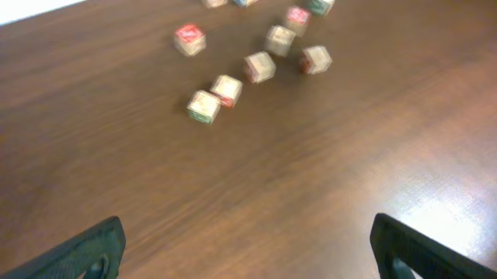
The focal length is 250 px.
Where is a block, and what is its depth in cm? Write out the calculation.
Pixel: (259, 64)
Endpoints: (245, 73), (272, 61)
Size in the image = √((272 − 245)² + (73 − 61)²) = 30 px
Actual size ≈ 4.7 cm
Distance from the camera = focal length × actual size ÷ size in the image = 250 × 4.7 ÷ 30 = 39.2 cm
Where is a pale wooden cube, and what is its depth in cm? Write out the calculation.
Pixel: (227, 87)
Endpoints: (213, 85), (238, 96)
Size in the image = √((238 − 213)² + (96 − 85)²) = 27 px
Actual size ≈ 3.9 cm
Distance from the camera = focal length × actual size ÷ size in the image = 250 × 3.9 ÷ 27 = 36.1 cm
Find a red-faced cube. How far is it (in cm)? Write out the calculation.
Pixel: (297, 15)
Endpoints: (286, 16), (307, 25)
Size in the image = √((307 − 286)² + (25 − 16)²) = 23 px
Actual size ≈ 3.8 cm
Distance from the camera = focal length × actual size ÷ size in the image = 250 × 3.8 ÷ 23 = 41.3 cm
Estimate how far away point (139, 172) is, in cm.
33.5
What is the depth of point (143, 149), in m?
0.346
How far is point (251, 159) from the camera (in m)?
0.358
